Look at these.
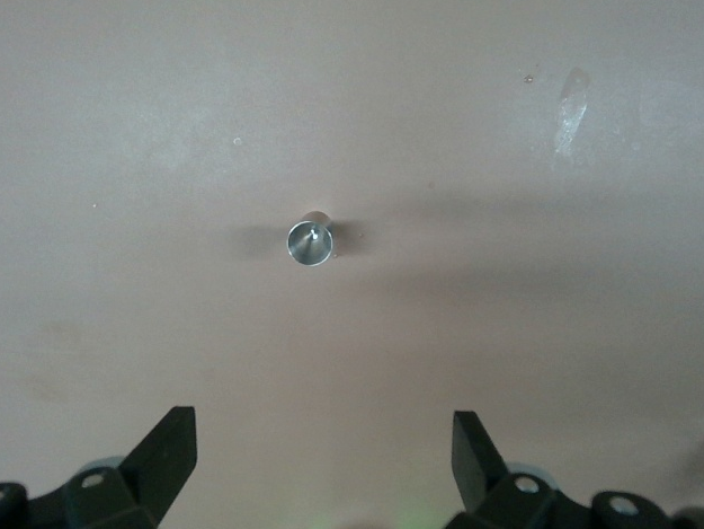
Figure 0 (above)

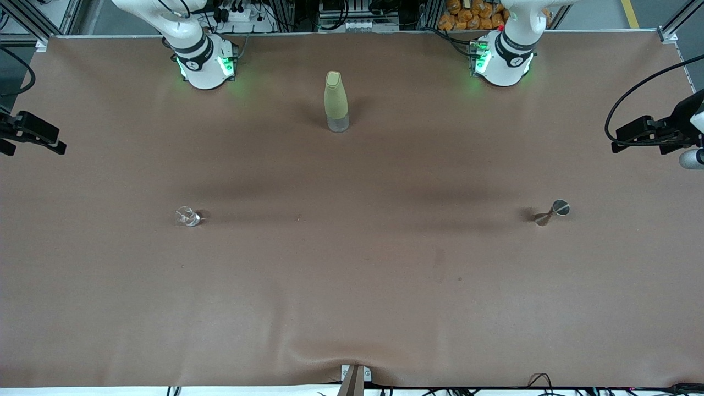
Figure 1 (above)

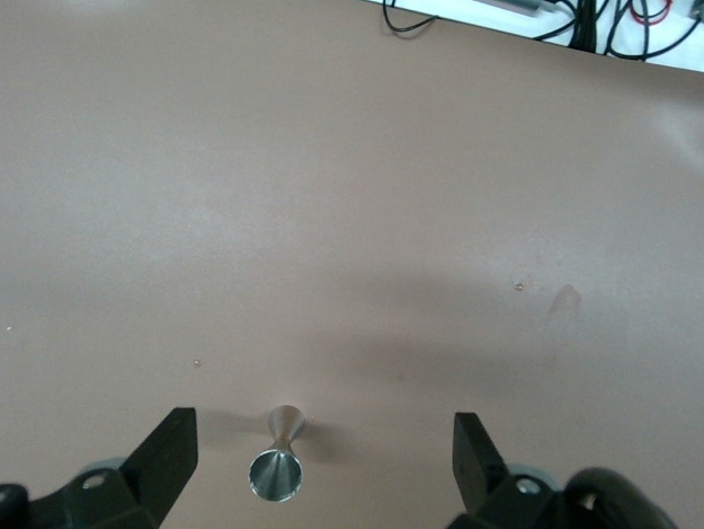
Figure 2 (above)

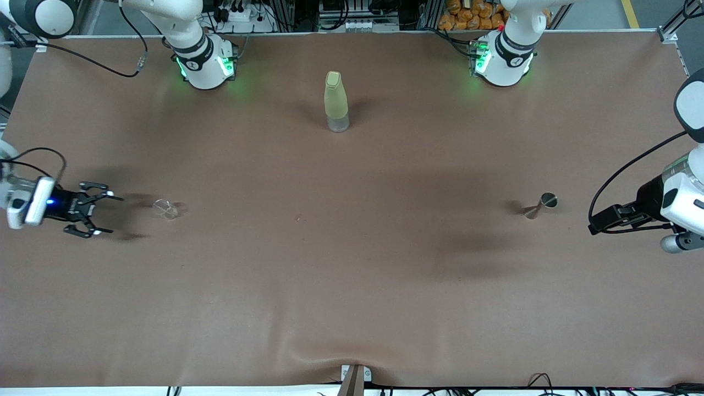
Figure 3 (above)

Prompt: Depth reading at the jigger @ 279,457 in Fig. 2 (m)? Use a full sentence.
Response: The range from the camera to the jigger @ 279,457 in Fig. 2 is 0.398 metres.

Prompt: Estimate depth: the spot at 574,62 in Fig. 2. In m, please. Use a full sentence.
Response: The distance from the camera to the spot at 574,62 in Fig. 2 comes out to 0.507 metres.

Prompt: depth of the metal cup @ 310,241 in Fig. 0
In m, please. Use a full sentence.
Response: The estimated depth of the metal cup @ 310,241 in Fig. 0 from the camera is 0.480 metres.

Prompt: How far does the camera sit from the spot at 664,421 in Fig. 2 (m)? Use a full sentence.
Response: Relative to the camera, the spot at 664,421 in Fig. 2 sits at a depth of 0.533 metres.

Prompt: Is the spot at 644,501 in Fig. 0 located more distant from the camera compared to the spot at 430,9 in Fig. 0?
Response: no

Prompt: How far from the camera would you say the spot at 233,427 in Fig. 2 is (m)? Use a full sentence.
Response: In camera coordinates, the spot at 233,427 in Fig. 2 has a depth of 0.495 metres.

